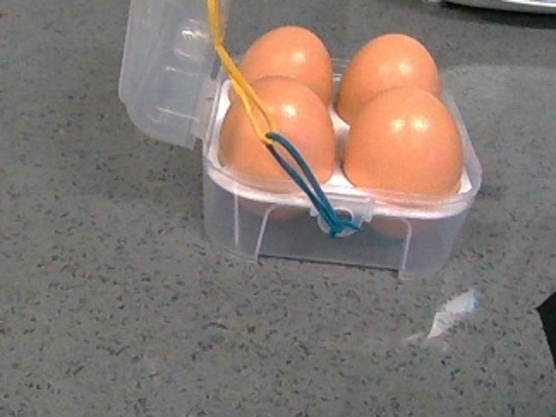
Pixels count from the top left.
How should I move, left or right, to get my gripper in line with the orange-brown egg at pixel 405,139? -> right
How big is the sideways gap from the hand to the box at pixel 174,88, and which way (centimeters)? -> left by 1.9 cm
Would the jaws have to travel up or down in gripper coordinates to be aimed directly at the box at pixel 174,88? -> down
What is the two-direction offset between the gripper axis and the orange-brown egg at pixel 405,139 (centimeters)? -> right by 5.9 cm, down by 4.3 cm
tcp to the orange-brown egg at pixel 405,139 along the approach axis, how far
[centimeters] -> 12.4 cm
